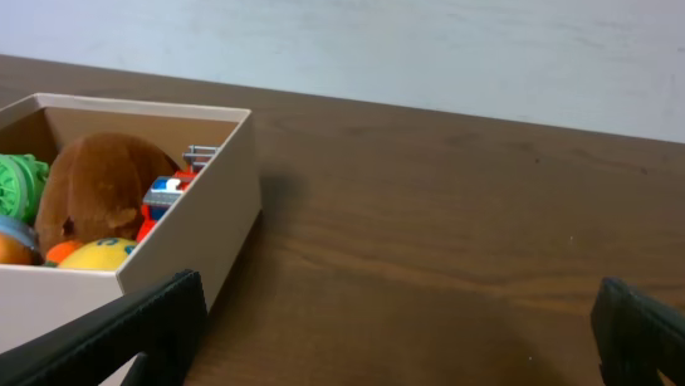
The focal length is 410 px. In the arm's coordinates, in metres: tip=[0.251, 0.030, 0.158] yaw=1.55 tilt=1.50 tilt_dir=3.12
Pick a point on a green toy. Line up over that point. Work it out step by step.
Green toy: at (20, 172)
Where the gripper would land: below the image
Error right in the image ≈ -0.254 m
Error up in the image ≈ 0.170 m
Image right, in the arm's axes = (cos(yaw), sin(yaw)) = (cos(1.55), sin(1.55)) = (0.021, 1.000)
Image up, in the arm's axes = (-sin(yaw), cos(yaw)) = (-1.000, 0.021)
Move = error right × image right + error up × image up = -0.254 × (0.021, 1.000) + 0.170 × (-1.000, 0.021) = (-0.175, -0.250) m
New position = tip + move = (0.251, 0.030) + (-0.175, -0.250) = (0.076, -0.220) m
Length of the move = √((-0.175)² + (-0.250)²) = 0.305 m
Already lined up (within 0.02 m)? 0.305 ≥ 0.02, so no
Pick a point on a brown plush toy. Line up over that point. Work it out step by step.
Brown plush toy: at (107, 167)
Where the gripper would land: below the image
Error right in the image ≈ -0.202 m
Error up in the image ≈ 0.181 m
Image right, in the arm's axes = (cos(yaw), sin(yaw)) = (cos(1.55), sin(1.55)) = (0.021, 1.000)
Image up, in the arm's axes = (-sin(yaw), cos(yaw)) = (-1.000, 0.021)
Move = error right × image right + error up × image up = -0.202 × (0.021, 1.000) + 0.181 × (-1.000, 0.021) = (-0.185, -0.198) m
New position = tip + move = (0.251, 0.030) + (-0.185, -0.198) = (0.066, -0.168) m
Length of the move = √((-0.185)² + (-0.198)²) = 0.271 m
Already lined up (within 0.02 m)? 0.271 ≥ 0.02, so no
